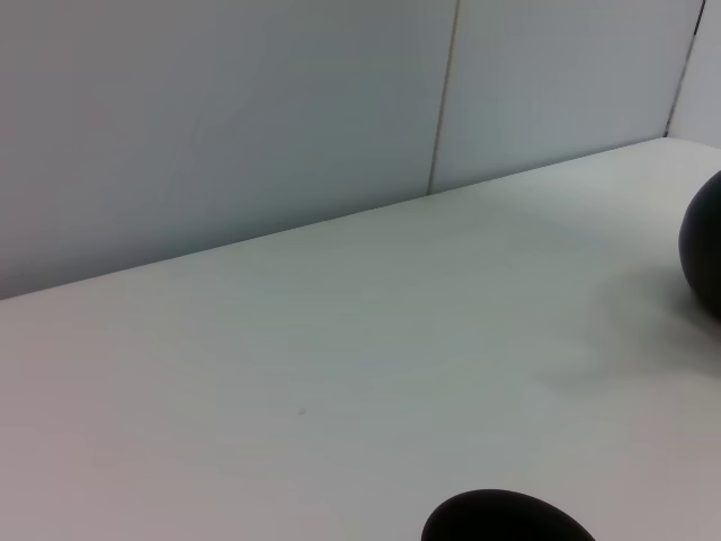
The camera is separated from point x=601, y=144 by 27.6 inches.
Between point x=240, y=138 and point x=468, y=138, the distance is 8.4 inches.
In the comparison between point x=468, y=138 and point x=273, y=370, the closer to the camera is point x=273, y=370.
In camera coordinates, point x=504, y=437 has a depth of 10.9 inches.
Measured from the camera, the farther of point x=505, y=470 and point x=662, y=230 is point x=662, y=230.
